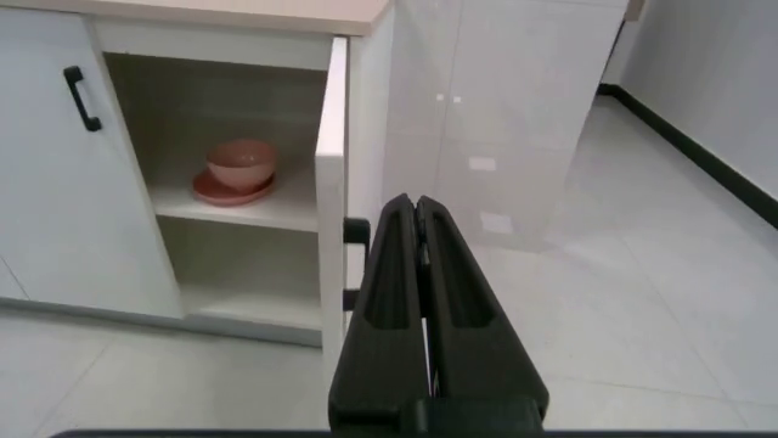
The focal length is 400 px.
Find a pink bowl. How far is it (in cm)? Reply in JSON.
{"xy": [234, 158], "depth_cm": 83.6}
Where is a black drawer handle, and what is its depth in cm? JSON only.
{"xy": [92, 125], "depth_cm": 61.8}
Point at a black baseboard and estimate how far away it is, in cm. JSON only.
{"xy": [736, 183], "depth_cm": 166.6}
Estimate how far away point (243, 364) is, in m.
0.919
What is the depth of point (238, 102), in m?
1.047
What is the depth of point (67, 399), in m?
0.849
